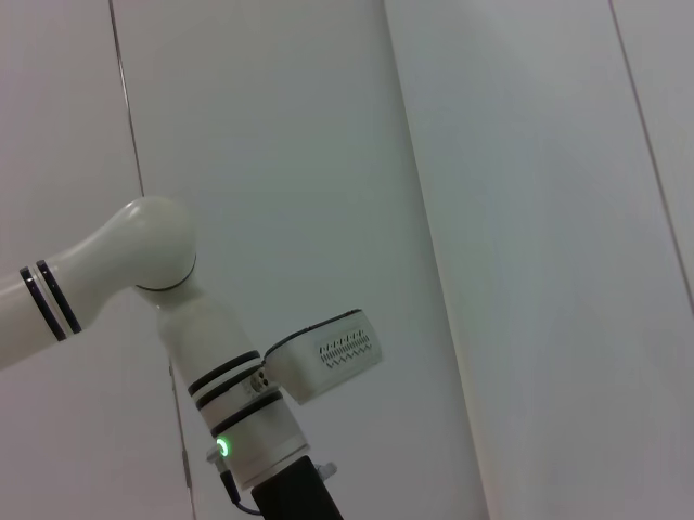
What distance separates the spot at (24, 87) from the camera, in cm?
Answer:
about 74.5 cm
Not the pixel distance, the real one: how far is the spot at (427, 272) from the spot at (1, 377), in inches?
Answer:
about 20.7 in
